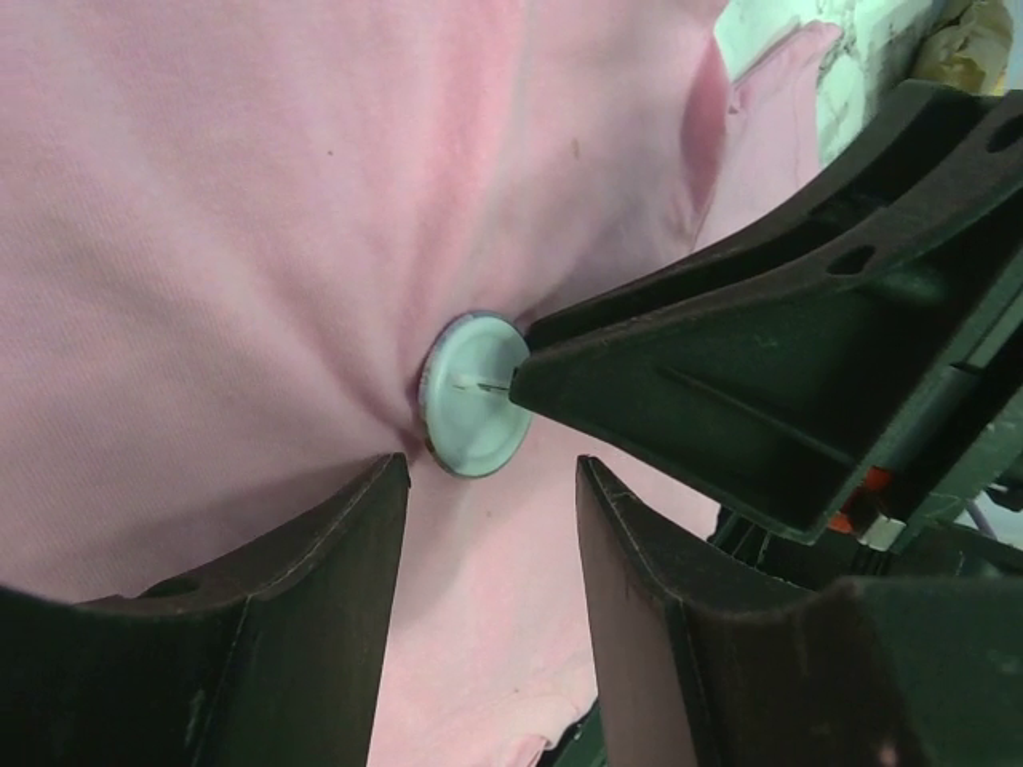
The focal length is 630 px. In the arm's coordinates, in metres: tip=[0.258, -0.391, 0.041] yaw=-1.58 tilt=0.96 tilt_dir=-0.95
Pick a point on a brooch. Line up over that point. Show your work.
Brooch: pixel (475, 395)
Where the gripper would land: (448, 452)
Error right in the image ~ 0.011 m
Error up in the image ~ 0.012 m
Image right, in the arm's axes = (cos(yaw), sin(yaw)) = (cos(-1.58), sin(-1.58)) = (-0.009, -1.000)
Image up, in the arm's axes = (-sin(yaw), cos(yaw)) = (1.000, -0.009)
Move = error right * image right + error up * image up = 0.011 * (-0.009, -1.000) + 0.012 * (1.000, -0.009) = (0.012, -0.011) m
New position = tip + move = (0.258, -0.391) + (0.012, -0.011) = (0.270, -0.402) m
Length of the move = sqrt(0.012**2 + (-0.011)**2) = 0.016 m
Lined up already (within 0.02 m)? 0.016 < 0.02, so yes
